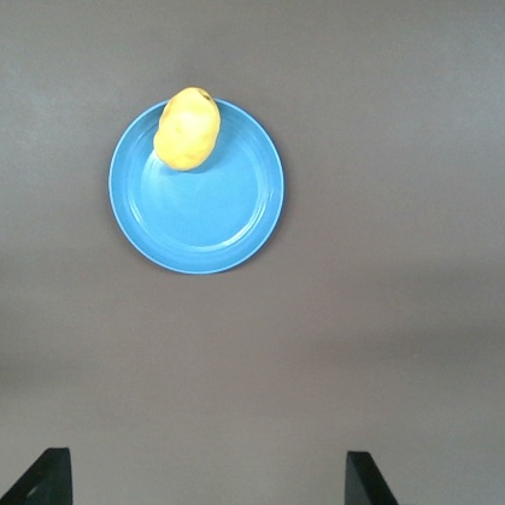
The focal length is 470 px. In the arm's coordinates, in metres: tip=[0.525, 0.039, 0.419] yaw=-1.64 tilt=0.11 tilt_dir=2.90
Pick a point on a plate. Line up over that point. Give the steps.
Plate: at (216, 217)
Spot straight below the gripper: (238, 264)
Error right in the image: about -0.025 m
Error up in the image: about 0.056 m
Image right, in the arm's axes = (cos(yaw), sin(yaw)) = (cos(-1.64), sin(-1.64)) = (-0.069, -0.998)
Image up, in the arm's axes = (-sin(yaw), cos(yaw)) = (0.998, -0.069)
Move = error right * image right + error up * image up = -0.025 * (-0.069, -0.998) + 0.056 * (0.998, -0.069) = (0.058, 0.021) m
New position = tip + move = (0.525, 0.039) + (0.058, 0.021) = (0.583, 0.060) m
Distance to move = sqrt(0.058^2 + 0.021^2) = 0.062 m
Lined up before moving (within 0.02 m)? 0.062 >= 0.02, so no
